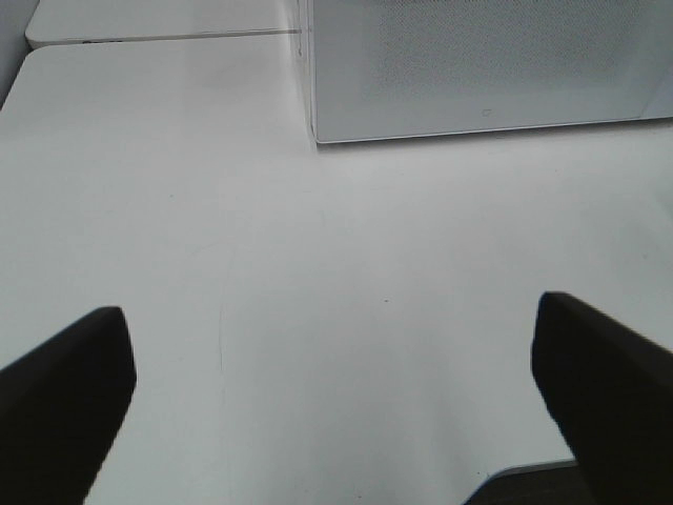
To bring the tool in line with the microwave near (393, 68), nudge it right.
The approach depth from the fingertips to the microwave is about 40.7 centimetres.
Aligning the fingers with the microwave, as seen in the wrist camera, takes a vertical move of 4.0 centimetres up.
